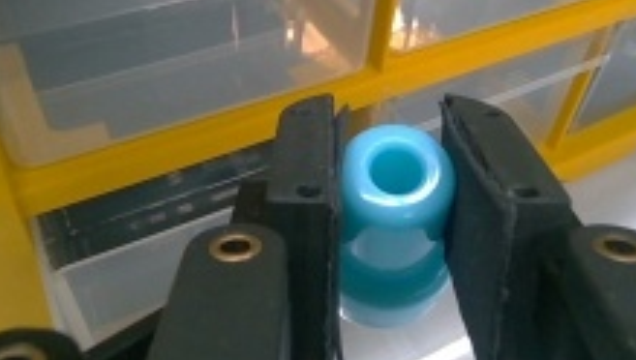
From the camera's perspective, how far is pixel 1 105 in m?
0.157

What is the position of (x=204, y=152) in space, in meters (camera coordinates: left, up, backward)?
(0.035, 0.009, -0.197)

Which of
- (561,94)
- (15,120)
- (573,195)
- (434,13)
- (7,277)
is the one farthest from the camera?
(573,195)

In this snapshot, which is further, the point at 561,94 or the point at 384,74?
the point at 561,94

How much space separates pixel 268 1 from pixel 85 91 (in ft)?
0.183

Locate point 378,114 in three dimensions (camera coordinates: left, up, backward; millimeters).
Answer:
(-22, 24, -227)

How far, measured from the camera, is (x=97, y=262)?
214 millimetres

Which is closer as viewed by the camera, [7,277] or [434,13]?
[7,277]

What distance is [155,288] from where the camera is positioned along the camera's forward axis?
9.42 inches

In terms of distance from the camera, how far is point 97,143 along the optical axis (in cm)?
18.1

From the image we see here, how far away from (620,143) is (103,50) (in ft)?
0.928

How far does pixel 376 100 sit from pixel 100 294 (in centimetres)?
11.8

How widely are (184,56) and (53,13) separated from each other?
3.9 cm

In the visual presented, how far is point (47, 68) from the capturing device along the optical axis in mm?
156

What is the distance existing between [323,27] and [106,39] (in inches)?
2.64

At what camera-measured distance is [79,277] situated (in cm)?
21.3

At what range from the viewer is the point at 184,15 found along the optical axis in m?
0.166

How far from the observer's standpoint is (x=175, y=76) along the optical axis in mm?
179

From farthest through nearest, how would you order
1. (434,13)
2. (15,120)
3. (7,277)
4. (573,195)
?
(573,195) > (434,13) > (7,277) > (15,120)

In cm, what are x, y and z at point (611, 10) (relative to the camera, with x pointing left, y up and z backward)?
(-12.3, 7.1, -25.6)

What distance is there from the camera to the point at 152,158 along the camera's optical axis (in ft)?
0.617

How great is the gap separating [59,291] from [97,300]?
0.085ft

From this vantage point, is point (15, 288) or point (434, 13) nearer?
point (15, 288)
